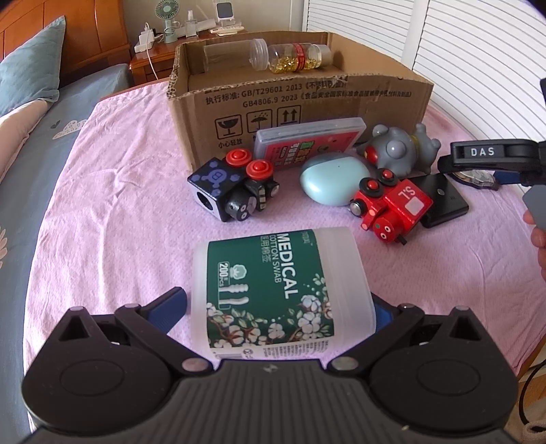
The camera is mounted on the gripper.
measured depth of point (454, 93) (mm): 421
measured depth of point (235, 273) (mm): 119
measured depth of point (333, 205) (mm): 187
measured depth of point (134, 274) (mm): 159
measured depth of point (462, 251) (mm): 169
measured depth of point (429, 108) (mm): 310
